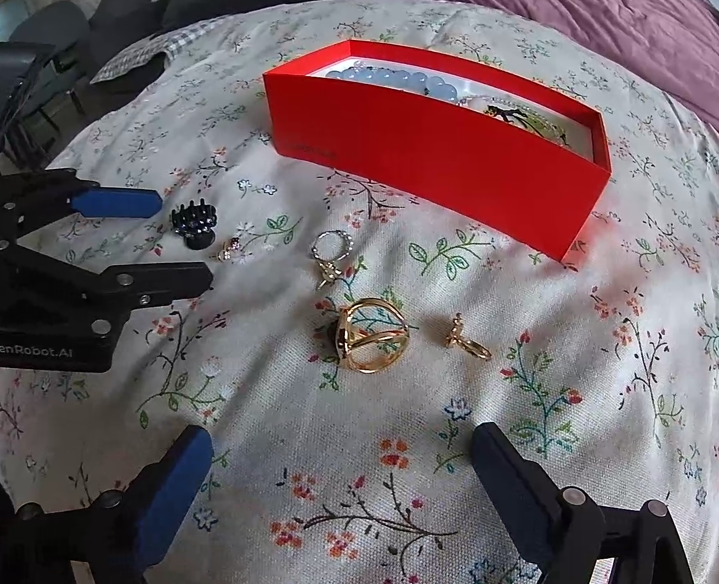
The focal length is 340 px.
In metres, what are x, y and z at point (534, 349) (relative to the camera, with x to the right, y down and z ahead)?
(0.072, 0.022, 0.123)

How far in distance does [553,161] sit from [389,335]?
0.10 meters

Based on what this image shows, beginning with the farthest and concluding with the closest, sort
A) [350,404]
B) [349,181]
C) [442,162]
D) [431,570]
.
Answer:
[349,181] > [442,162] > [350,404] > [431,570]

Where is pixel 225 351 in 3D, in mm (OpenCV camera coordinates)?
(-53, 23, 124)

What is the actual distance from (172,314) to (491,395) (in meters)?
0.14

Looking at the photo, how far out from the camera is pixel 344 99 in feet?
0.48

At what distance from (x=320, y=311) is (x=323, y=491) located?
2.72 inches

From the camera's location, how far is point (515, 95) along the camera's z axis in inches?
6.81

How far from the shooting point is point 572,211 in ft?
0.41

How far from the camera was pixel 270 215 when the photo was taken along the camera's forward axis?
0.17 metres

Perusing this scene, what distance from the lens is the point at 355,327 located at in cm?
13.1

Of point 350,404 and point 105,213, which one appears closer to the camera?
point 350,404

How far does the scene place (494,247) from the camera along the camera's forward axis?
15.3 centimetres

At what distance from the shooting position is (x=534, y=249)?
153 mm

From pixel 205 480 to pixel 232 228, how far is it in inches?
4.80

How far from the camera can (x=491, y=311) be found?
13.5cm
